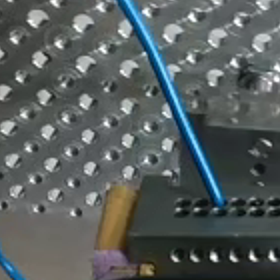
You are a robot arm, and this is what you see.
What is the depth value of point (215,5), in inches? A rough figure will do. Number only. 10
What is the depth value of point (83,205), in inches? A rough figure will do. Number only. 13
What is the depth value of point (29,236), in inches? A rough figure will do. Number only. 14
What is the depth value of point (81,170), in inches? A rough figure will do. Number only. 13
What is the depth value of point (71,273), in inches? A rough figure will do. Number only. 14
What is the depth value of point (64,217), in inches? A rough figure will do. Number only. 13
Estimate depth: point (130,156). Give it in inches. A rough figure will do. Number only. 12
